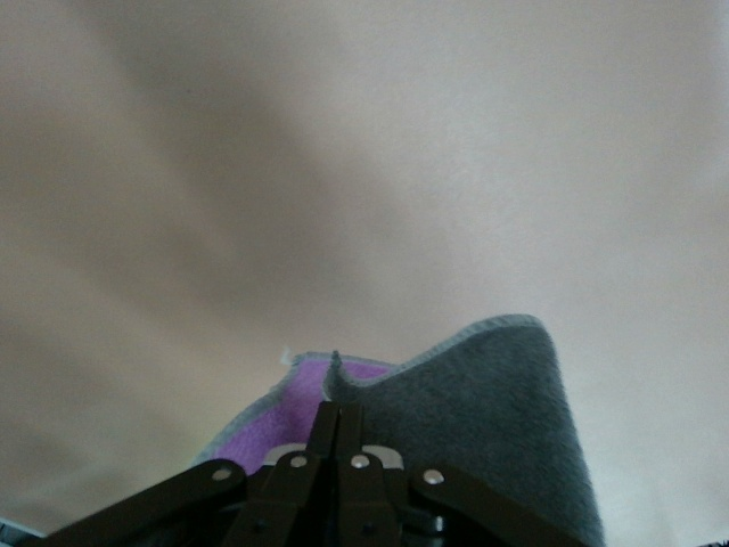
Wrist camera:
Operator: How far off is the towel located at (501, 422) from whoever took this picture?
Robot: Roughly 0.161m
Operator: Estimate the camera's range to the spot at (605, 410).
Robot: Roughly 0.610m
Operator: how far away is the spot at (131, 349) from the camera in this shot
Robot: Roughly 0.473m
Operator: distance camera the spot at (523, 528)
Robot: Roughly 0.092m
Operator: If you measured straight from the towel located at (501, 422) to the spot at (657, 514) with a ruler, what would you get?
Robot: Roughly 0.916m
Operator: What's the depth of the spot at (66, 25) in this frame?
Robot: Roughly 0.302m
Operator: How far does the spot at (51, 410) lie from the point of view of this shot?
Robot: Roughly 0.512m
